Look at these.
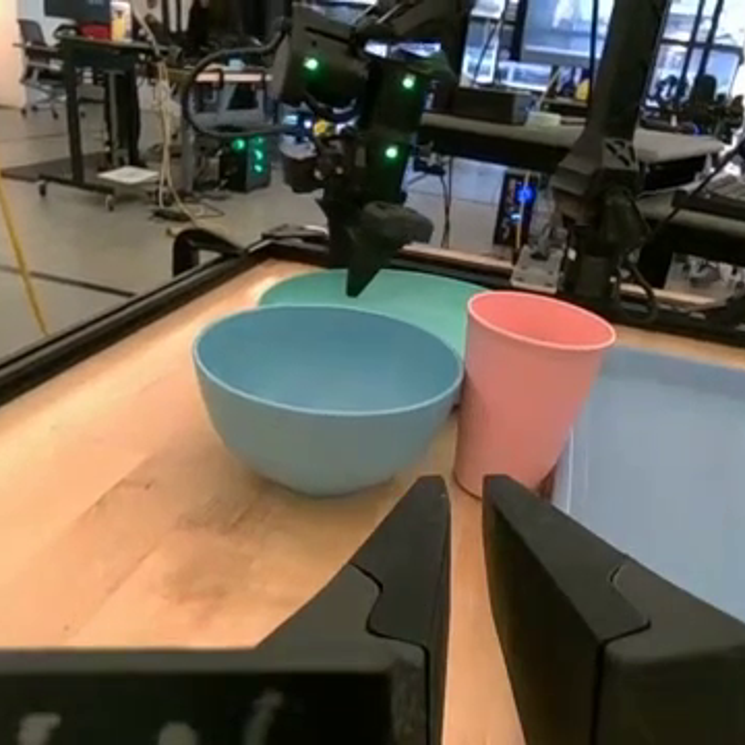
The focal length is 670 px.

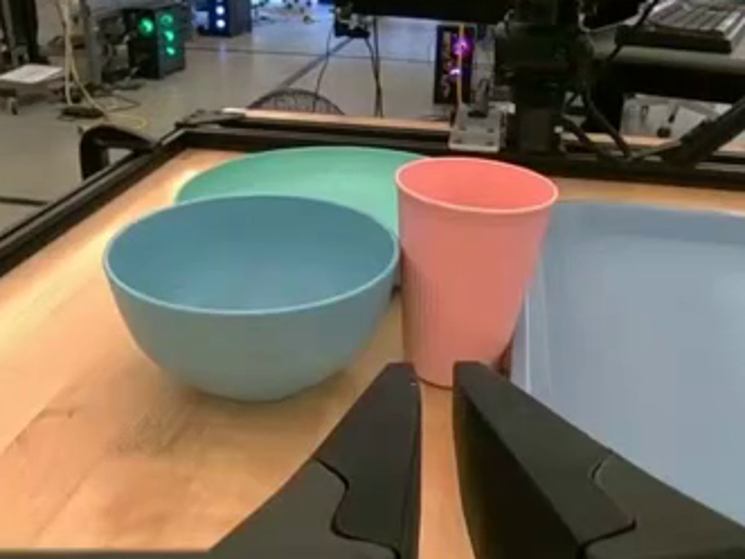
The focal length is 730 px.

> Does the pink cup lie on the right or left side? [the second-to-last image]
Right.
